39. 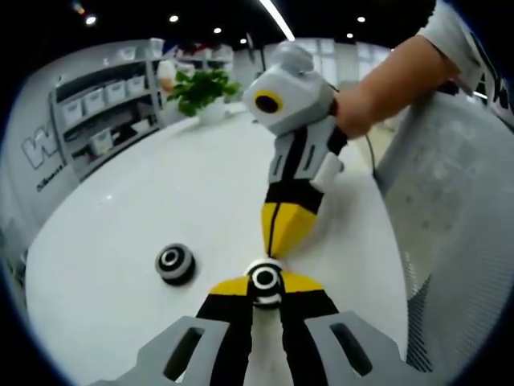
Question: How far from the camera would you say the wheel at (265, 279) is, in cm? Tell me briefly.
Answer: Depth: 12.3 cm.

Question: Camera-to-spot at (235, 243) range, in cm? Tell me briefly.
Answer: Roughly 17.6 cm from the viewpoint.

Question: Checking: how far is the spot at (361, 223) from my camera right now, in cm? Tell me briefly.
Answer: Estimated at 17.5 cm.

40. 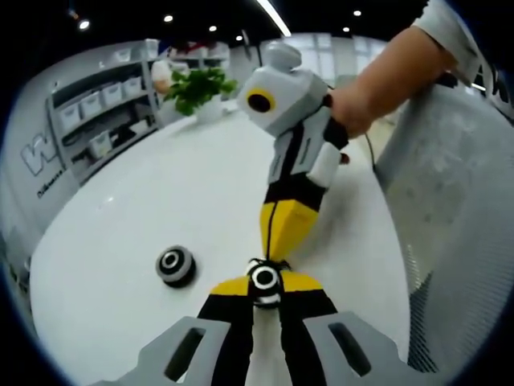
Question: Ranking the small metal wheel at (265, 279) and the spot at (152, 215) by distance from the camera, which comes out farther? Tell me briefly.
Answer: That would be the spot at (152, 215).

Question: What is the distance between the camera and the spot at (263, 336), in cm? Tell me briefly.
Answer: I'd estimate 9.9 cm.

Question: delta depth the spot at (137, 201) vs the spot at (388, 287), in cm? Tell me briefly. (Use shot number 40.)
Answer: The spot at (137, 201) sits 17.3 cm further back.

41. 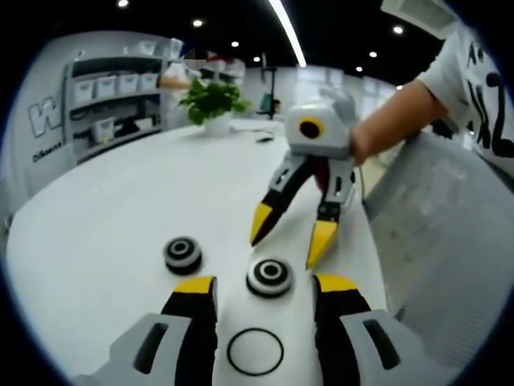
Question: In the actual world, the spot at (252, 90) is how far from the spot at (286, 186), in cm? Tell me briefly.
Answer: ~550.6 cm

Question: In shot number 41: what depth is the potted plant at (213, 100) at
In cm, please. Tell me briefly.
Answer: Close to 67.8 cm.

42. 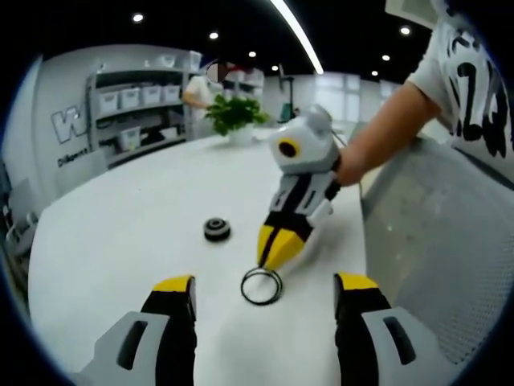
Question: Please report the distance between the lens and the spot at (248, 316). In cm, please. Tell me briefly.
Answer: Approximately 14.3 cm.

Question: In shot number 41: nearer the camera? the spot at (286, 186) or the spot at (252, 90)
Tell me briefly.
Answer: The spot at (286, 186), it seems.

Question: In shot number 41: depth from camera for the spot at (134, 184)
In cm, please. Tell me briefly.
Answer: Maybe 31.9 cm.

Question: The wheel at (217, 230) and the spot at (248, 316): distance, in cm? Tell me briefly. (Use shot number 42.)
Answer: That's roughly 13.5 cm.

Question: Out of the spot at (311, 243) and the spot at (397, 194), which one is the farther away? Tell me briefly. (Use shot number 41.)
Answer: The spot at (397, 194) sits farther back.

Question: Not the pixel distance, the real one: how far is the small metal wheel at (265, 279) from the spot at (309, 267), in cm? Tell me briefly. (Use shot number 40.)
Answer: I'd say 4.6 cm.

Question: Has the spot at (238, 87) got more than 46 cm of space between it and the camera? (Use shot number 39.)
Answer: Yes.

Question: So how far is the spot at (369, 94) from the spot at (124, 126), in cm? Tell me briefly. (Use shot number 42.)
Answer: Close to 590.2 cm.

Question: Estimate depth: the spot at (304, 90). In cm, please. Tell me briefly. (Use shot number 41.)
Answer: Depth: 433.4 cm.

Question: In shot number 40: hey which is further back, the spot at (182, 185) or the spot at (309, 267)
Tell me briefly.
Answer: The spot at (182, 185) is the more distant one.

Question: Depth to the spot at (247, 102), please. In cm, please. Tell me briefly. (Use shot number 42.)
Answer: The spot at (247, 102) sits about 82.1 cm away.

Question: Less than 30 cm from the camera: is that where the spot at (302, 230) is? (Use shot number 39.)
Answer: Yes.

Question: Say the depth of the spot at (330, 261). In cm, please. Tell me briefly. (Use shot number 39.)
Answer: I'd say 14.5 cm.

